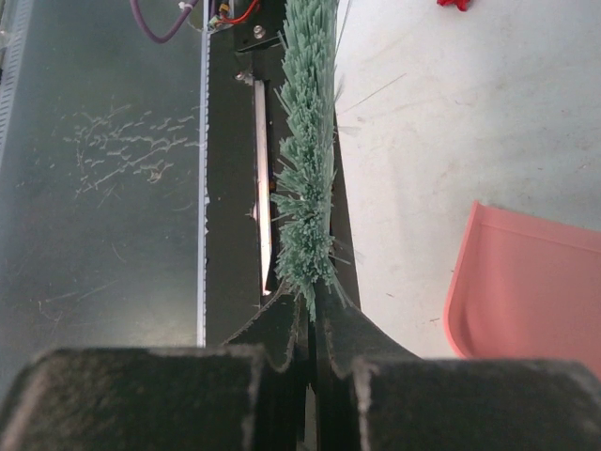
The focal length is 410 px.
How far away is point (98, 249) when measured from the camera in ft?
1.511

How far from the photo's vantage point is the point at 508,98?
1.105ft

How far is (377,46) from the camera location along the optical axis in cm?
40.3

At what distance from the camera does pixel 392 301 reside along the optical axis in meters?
0.327

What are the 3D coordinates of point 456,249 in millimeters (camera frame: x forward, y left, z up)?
(318, -125, -19)

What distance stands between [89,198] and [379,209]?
0.348 meters

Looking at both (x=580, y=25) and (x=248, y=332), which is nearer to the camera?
(x=248, y=332)

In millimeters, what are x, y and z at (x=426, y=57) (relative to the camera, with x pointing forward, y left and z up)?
(378, -120, 159)

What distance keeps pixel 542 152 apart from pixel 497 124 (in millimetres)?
43

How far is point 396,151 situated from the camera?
0.362m

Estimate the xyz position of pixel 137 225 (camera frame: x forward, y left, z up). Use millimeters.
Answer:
(447, 177, 0)

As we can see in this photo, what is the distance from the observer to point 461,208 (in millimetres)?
326

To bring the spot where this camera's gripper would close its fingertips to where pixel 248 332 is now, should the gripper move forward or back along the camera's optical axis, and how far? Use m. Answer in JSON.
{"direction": "back", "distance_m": 0.061}

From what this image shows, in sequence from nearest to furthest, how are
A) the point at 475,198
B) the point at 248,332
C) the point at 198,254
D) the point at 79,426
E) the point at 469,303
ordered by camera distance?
the point at 79,426, the point at 248,332, the point at 469,303, the point at 475,198, the point at 198,254

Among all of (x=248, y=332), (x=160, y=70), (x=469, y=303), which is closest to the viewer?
(x=248, y=332)

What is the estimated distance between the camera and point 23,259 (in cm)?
50.4

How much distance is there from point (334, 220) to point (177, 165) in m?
0.195

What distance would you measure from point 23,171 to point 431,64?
53.3 cm

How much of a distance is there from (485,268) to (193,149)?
31.7 cm

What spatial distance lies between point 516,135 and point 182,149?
0.334 meters

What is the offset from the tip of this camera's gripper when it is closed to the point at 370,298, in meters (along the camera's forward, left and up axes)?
(0.185, -0.054, -0.043)

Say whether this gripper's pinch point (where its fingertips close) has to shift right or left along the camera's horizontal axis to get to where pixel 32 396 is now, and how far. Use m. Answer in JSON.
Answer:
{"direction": "left", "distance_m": 0.026}

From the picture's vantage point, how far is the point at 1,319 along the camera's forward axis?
0.489 m

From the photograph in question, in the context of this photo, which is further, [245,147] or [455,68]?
[245,147]

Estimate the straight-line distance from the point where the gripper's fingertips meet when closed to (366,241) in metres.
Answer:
0.207

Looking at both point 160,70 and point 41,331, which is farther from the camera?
point 160,70

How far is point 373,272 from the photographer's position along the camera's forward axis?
33.9cm
